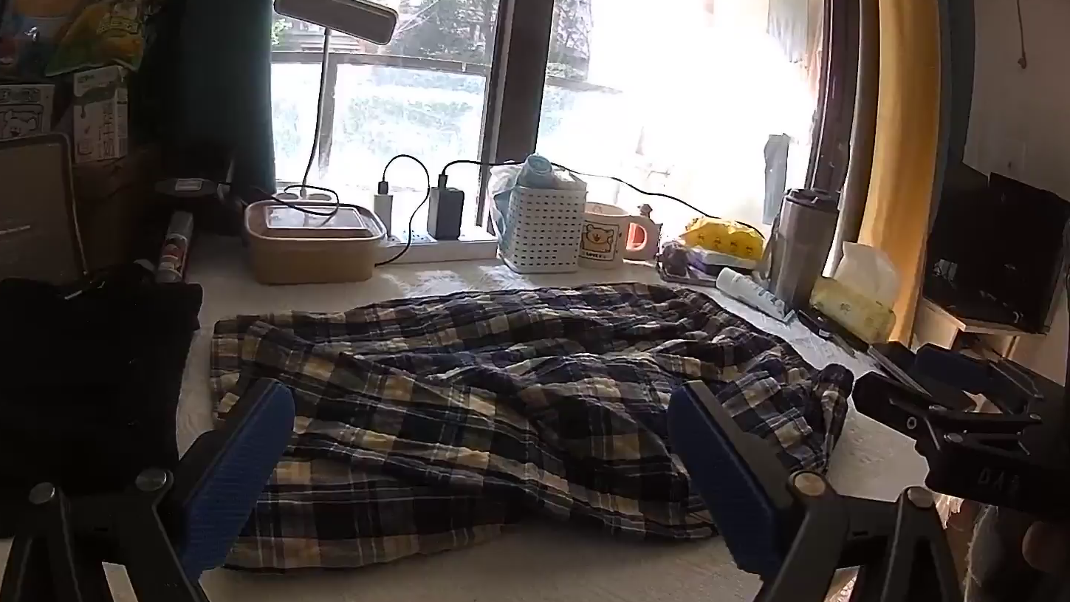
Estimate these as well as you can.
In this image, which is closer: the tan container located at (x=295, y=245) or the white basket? the tan container
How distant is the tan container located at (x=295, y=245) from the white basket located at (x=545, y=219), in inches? 12.4in
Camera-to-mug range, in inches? 25.1in
